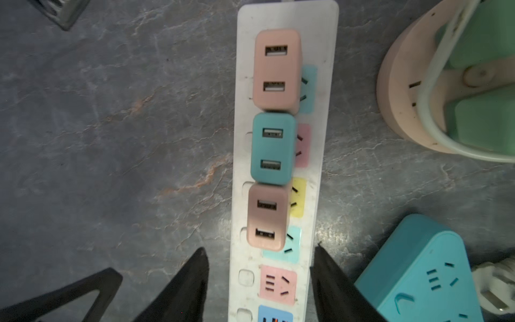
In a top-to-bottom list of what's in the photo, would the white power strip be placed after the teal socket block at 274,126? no
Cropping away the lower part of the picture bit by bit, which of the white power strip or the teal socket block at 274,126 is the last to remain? the white power strip
